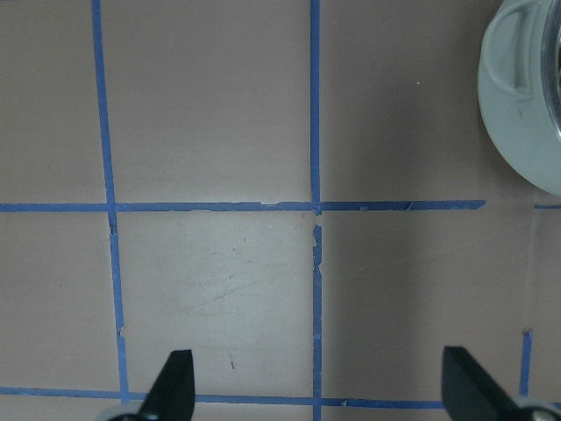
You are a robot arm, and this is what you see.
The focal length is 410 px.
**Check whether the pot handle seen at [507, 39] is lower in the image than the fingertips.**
No.

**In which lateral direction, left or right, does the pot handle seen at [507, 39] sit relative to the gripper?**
Right.

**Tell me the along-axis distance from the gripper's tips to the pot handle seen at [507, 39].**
Looks like 7.5 inches.

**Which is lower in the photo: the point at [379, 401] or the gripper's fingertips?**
The point at [379, 401] is lower in the photo.

